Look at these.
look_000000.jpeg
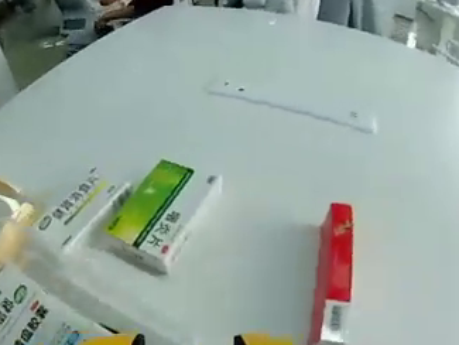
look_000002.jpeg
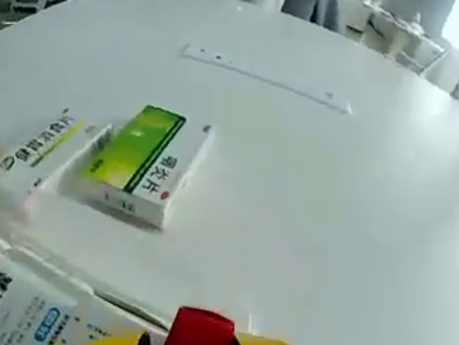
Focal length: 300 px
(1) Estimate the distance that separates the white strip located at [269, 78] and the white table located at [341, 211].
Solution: 26.5 cm
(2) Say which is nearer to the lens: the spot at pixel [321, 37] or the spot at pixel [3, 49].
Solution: The spot at pixel [3, 49]
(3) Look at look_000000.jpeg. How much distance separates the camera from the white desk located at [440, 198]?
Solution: 35.4 cm
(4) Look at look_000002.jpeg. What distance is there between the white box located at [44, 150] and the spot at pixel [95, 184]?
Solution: 6.4 cm
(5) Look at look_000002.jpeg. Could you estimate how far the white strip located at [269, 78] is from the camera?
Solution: 47.3 cm
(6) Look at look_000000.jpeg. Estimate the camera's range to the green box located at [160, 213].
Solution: 29.5 cm
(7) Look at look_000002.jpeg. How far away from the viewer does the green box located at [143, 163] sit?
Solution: 23.8 cm
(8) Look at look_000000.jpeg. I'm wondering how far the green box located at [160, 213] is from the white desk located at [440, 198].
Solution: 38.1 cm
